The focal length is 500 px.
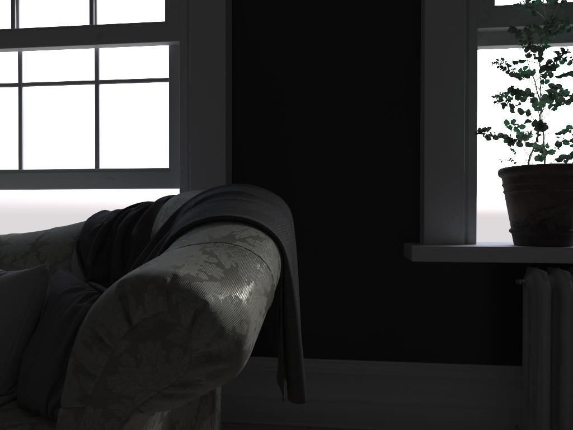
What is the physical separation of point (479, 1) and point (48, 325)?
2219mm

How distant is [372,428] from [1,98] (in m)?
2.56

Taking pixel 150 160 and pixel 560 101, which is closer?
pixel 560 101

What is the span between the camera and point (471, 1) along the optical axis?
2271 millimetres

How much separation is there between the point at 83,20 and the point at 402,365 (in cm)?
236

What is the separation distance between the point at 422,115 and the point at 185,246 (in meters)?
1.65

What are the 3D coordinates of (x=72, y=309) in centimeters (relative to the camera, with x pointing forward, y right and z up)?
(153, -66, -26)

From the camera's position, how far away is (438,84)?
7.43ft

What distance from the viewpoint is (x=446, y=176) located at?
227cm

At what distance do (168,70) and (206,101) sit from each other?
30 centimetres

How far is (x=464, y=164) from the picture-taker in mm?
2301

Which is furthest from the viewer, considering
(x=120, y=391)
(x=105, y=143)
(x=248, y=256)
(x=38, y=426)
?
(x=105, y=143)

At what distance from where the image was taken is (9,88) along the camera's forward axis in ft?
8.64

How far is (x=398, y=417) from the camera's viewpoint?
7.87 ft

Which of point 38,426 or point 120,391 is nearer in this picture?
point 120,391

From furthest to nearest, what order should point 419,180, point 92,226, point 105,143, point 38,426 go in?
1. point 105,143
2. point 419,180
3. point 92,226
4. point 38,426

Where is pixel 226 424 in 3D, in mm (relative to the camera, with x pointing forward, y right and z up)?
(2477, -297, -997)

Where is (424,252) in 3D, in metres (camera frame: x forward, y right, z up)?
(2.13, 0.59, -0.12)

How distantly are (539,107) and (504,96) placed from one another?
16 cm

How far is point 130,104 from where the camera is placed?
8.38ft

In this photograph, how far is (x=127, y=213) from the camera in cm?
190

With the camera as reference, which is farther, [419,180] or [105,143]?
[105,143]

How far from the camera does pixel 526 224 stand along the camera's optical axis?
2.12 metres
